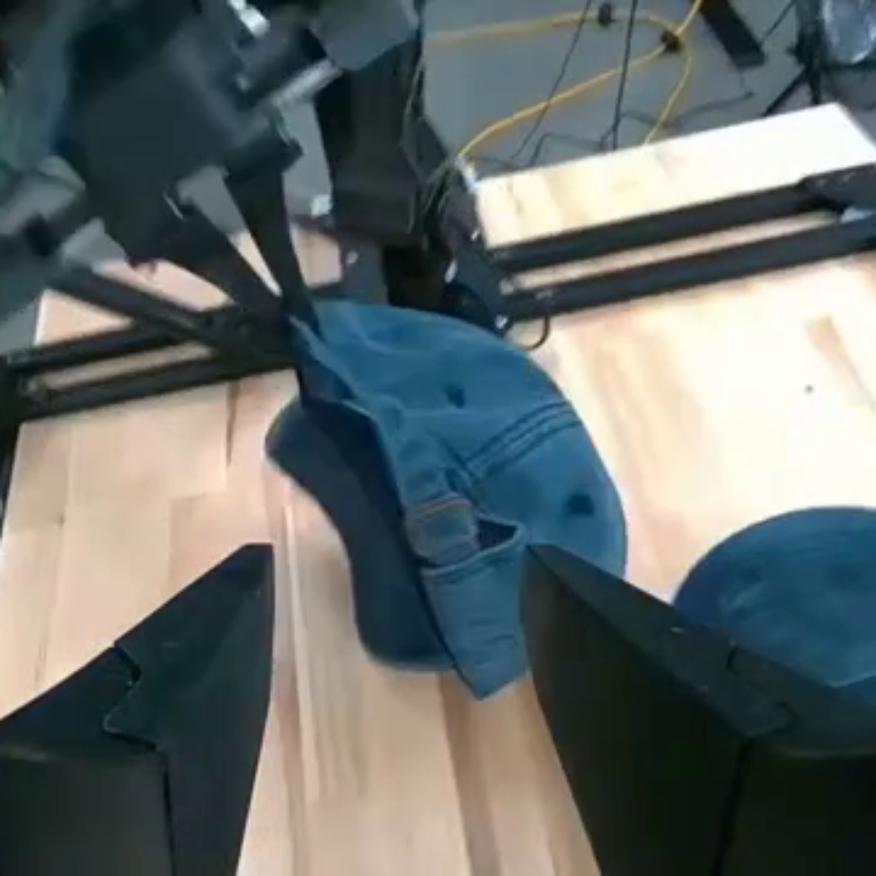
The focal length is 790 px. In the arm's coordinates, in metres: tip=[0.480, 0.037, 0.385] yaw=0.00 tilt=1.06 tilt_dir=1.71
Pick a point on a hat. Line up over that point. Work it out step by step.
Hat: pixel (429, 439)
Spot straight below the gripper: below the image
Offset right in the image ≈ -0.008 m
Offset up in the image ≈ 0.139 m
Image right, in the arm's axes = (cos(yaw), sin(yaw)) = (cos(0.00), sin(0.00)) = (1.000, 0.000)
Image up, in the arm's axes = (-sin(yaw), cos(yaw)) = (0.000, 1.000)
Move = offset right × image right + offset up × image up = -0.008 × (1.000, 0.000) + 0.139 × (0.000, 1.000) = (-0.008, 0.139) m
New position = tip + move = (0.480, 0.037) + (-0.008, 0.139) = (0.472, 0.176) m
Length of the move = √((-0.008)² + 0.139²) = 0.139 m
Lined up before moving (within 0.02 m)? 0.139 ≥ 0.02, so no
